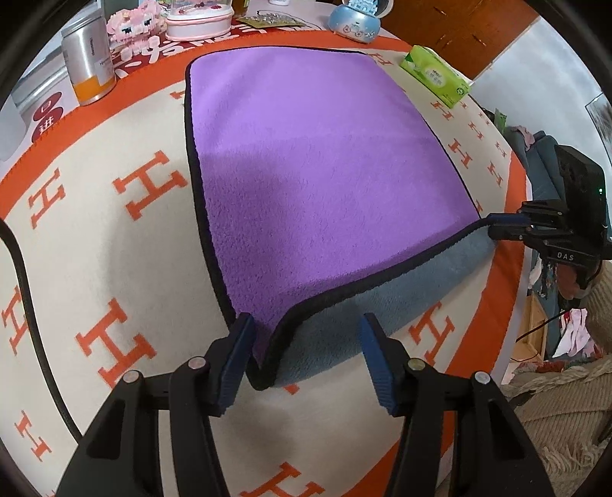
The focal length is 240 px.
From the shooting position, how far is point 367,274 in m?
0.159

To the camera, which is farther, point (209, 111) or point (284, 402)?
point (209, 111)

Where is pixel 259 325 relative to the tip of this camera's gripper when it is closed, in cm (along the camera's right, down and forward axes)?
(-2.6, 0.4, 0.0)

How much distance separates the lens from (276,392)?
125 millimetres

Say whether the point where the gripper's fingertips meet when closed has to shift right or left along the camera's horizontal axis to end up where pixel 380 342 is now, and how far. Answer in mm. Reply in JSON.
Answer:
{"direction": "right", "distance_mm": 32}

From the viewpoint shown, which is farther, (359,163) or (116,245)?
(359,163)

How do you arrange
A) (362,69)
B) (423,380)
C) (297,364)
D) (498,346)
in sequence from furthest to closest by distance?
(362,69) → (498,346) → (297,364) → (423,380)

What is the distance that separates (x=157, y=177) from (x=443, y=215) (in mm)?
256

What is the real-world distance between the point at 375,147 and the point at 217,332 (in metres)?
0.204

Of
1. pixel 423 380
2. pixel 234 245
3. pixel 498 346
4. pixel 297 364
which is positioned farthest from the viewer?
pixel 498 346

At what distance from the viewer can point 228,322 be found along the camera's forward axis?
126 mm

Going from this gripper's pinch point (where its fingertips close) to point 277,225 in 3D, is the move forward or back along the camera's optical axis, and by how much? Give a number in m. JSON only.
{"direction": "forward", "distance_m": 0.019}

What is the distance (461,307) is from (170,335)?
24.0cm

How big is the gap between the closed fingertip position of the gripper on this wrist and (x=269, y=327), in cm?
2.1

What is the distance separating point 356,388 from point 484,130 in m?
0.601

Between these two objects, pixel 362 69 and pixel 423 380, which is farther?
pixel 362 69

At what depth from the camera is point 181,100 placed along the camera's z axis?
0.160 meters

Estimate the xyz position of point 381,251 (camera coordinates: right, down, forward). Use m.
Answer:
(0.056, -0.005, 0.168)

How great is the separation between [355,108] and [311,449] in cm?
30.4

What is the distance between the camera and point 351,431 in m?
0.130

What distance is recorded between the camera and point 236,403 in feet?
0.384

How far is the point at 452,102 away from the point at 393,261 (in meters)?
0.394

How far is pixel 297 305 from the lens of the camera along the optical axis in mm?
126

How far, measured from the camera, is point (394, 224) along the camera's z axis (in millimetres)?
180

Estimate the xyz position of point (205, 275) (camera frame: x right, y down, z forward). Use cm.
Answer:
(-5.9, 1.0, 13.2)

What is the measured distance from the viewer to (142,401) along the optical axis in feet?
0.174

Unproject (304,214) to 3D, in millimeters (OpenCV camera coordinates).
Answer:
(0, -30, 157)
